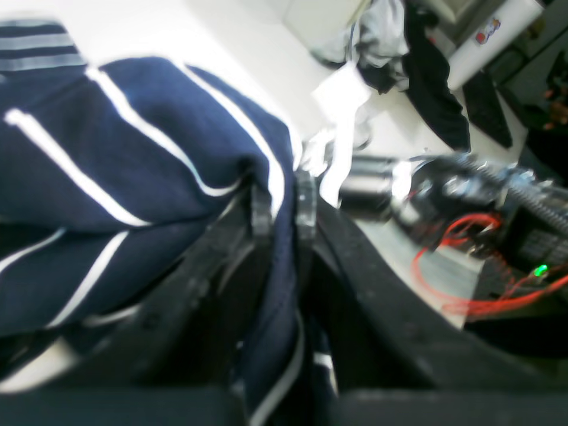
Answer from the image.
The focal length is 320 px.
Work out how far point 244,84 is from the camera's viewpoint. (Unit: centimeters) 39.0 centimeters
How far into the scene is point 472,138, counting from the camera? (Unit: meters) 0.655 meters
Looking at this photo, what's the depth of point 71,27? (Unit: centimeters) 31.6 centimeters
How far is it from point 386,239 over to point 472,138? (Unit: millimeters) 425 millimeters
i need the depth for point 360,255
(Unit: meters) 0.075 meters
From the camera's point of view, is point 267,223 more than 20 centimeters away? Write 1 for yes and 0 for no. 0
